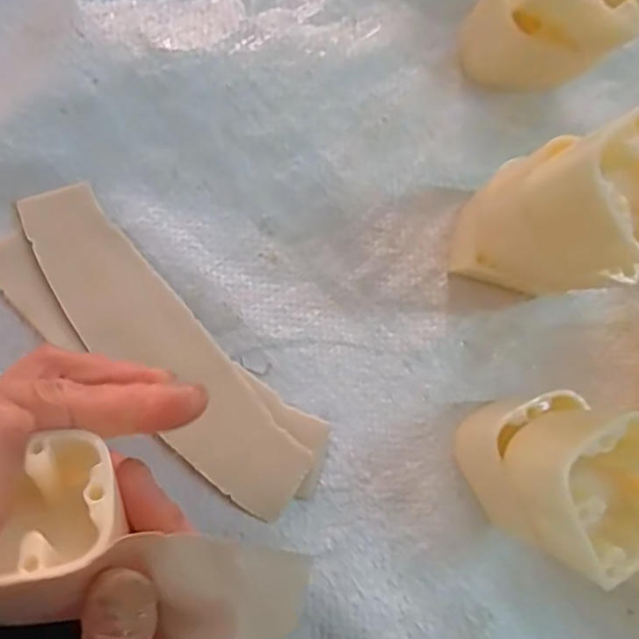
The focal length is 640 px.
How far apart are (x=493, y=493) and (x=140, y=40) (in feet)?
0.89

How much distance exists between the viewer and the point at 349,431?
0.30 metres

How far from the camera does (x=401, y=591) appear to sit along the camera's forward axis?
291 millimetres

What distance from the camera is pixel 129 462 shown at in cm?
20.0

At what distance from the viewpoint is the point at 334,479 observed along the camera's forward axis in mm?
295

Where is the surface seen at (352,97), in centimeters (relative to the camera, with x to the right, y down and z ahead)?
(0.9, -10.7, 34.6)

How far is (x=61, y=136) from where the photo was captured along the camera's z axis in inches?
11.83

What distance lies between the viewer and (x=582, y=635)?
1.004 feet

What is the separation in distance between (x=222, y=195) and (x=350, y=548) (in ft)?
0.58

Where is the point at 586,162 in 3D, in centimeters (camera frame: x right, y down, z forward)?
(8.5, -5.1, 26.0)

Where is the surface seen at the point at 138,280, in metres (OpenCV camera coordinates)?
(-0.089, -0.017, 0.296)

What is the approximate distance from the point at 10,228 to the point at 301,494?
187 millimetres

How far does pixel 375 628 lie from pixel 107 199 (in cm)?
23.4

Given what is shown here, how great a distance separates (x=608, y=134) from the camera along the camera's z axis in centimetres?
26.3

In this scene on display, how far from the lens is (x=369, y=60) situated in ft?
1.17

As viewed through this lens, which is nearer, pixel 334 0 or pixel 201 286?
pixel 201 286

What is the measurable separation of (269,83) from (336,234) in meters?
0.08

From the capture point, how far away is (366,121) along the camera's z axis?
34.7 centimetres

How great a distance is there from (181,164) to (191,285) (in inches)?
2.42
